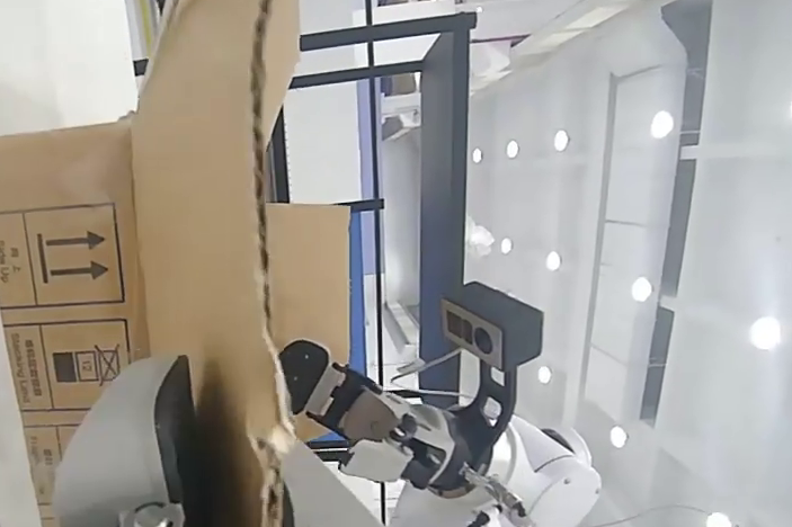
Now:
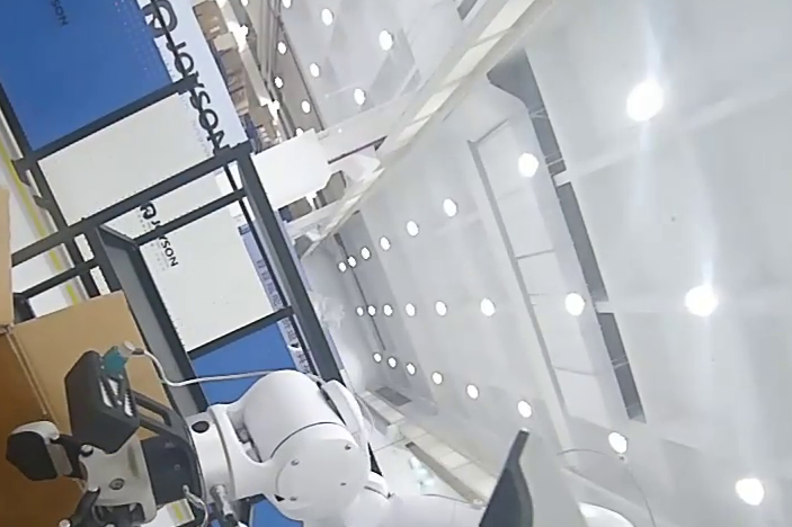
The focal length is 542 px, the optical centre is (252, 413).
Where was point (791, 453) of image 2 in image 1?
[777, 506]
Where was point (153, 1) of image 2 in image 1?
out of view
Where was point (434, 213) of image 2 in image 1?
[541, 140]
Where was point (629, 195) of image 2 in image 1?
[747, 197]
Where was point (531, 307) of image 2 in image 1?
[596, 277]
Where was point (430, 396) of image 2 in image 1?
hidden
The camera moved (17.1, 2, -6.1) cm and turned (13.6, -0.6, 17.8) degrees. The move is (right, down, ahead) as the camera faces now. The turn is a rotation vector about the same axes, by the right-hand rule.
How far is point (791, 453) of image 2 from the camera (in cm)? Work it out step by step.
Same point in image 1: (777, 506)
Lens distortion: too large to triangulate
Estimated depth ≈ 388.8 cm
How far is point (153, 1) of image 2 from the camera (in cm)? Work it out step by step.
Same point in image 1: out of view, so can't triangulate
Estimated depth ≈ 286.9 cm
